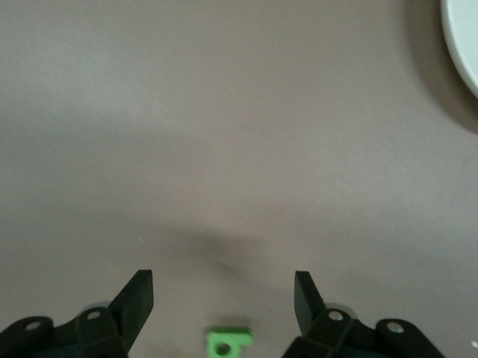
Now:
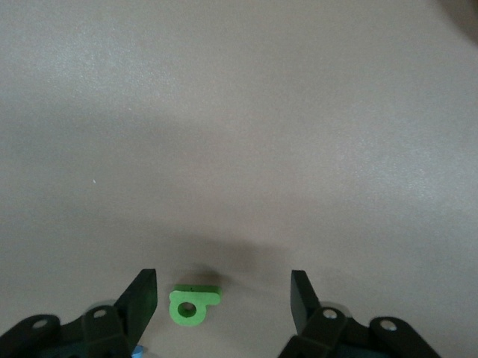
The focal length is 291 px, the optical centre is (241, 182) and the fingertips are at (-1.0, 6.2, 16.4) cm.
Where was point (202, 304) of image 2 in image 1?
[236, 344]
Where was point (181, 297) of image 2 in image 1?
[216, 338]
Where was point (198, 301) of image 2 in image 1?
[232, 342]
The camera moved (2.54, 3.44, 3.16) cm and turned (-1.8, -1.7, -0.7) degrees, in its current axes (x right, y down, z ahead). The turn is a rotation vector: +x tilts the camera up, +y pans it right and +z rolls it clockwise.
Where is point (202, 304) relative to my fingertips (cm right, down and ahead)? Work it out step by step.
Match in image 1: (236, 344)
Lens distortion: small
Corrected for the turn = (236, 344) rotated by (1.8, 1.7, 0.7) degrees = (243, 332)
Shift in x = 243 - 202 = 41 px
Pixels from centre = 243 - 241 = 2 px
Depth = (focal length * move right - pixels from centre * move ahead) / shift = (291 * 2.54 - 2 * 3.16) / 41 = (739.14 - 6.32) / 41 = 732.82 / 41 = 17.9 cm
Right of the camera = (x - centre x) * depth / focal length = (202 - 241) * 17.9 / 291 = -2.4 cm
Down from the camera = (y - centre y) * depth / focal length = (304 - 182) * 17.9 / 291 = 7.5 cm
From the fingertips = (right, down, depth) - fingertips = (-2.4, 7.5, 17.9) - (-1.0, 6.2, 16.4) = (-1.4, 1.3, 1.5) cm
Would closing now pinch that exact spot? maybe
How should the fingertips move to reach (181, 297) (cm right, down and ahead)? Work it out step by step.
Match in image 1: (216, 338)
Lens distortion: small
Corrected for the turn = (216, 338) rotated by (1.8, 1.7, 0.7) degrees = (223, 326)
Shift in x = 223 - 181 = 42 px
Pixels from centre = 223 - 241 = -18 px
Depth = (focal length * move right - pixels from centre * move ahead) / shift = (291 * 2.54 - (-18) * 3.16) / 42 = (739.14 - (-56.88)) / 42 = 796.02 / 42 = 19.0 cm
Right of the camera = (x - centre x) * depth / focal length = (181 - 241) * 19.0 / 291 = -3.9 cm
Down from the camera = (y - centre y) * depth / focal length = (297 - 182) * 19.0 / 291 = 7.5 cm
From the fingertips = (right, down, depth) - fingertips = (-3.9, 7.5, 19.0) - (-1.0, 6.2, 16.4) = (-2.9, 1.3, 2.6) cm
Would closing now pinch that exact spot? no
